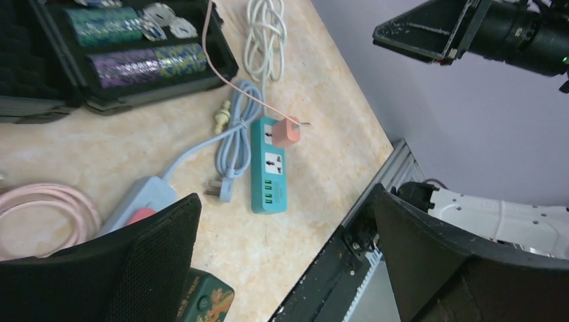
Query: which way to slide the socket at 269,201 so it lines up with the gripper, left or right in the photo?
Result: right
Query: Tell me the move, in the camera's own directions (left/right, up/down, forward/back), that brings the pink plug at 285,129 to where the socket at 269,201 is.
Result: left: 2 cm, then down: 11 cm, then back: 1 cm
